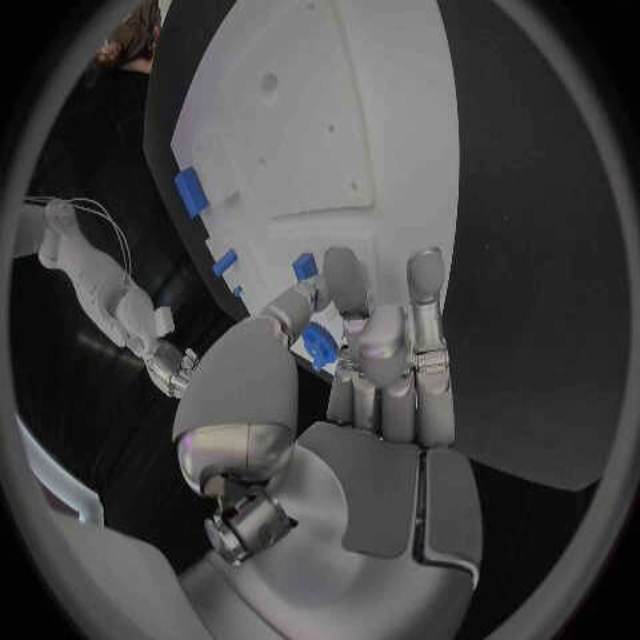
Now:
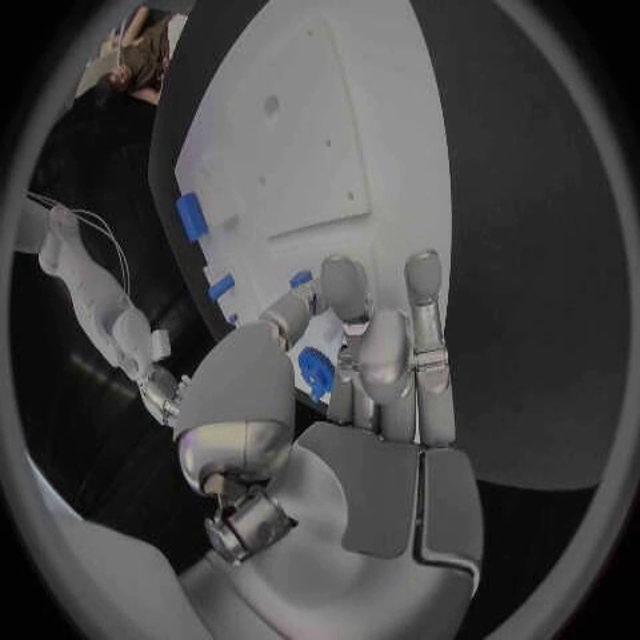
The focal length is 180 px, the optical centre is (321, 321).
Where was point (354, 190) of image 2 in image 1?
[357, 180]
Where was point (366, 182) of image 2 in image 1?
[370, 172]
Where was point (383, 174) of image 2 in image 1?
[389, 166]
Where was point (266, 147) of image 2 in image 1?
[265, 127]
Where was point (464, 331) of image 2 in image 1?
[461, 326]
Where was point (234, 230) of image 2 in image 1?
[235, 206]
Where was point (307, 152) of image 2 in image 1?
[309, 136]
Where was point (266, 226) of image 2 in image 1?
[267, 206]
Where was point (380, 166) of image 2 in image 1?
[386, 157]
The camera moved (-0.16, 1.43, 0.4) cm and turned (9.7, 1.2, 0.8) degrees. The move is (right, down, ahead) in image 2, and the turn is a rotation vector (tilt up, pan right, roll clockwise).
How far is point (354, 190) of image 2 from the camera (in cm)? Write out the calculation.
Match in image 1: (357, 180)
Lens distortion: too large to triangulate
Depth by eye ≈ 9.8 cm
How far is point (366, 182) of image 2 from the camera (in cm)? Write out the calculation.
Match in image 1: (370, 172)
Lens distortion: too large to triangulate
Depth by eye ≈ 9.4 cm
